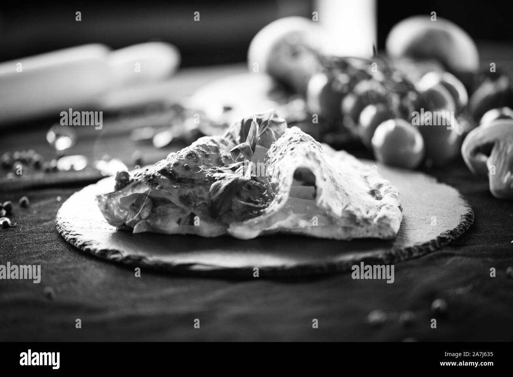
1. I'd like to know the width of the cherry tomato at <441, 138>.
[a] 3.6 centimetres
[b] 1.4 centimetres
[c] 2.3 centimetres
a
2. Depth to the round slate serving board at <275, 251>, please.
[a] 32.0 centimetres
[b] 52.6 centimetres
b
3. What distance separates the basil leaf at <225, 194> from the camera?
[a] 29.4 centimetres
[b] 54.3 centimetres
b
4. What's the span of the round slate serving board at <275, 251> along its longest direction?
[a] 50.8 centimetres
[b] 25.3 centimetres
b
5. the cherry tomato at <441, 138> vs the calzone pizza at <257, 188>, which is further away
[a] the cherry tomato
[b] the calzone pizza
a
